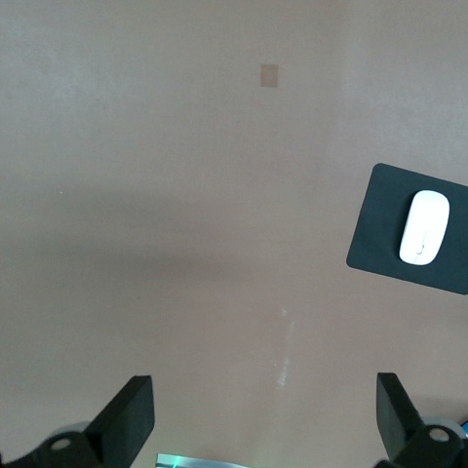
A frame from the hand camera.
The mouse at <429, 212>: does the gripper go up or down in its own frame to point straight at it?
up
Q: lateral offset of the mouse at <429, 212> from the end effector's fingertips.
right: 21.1 centimetres
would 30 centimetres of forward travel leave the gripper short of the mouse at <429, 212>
yes
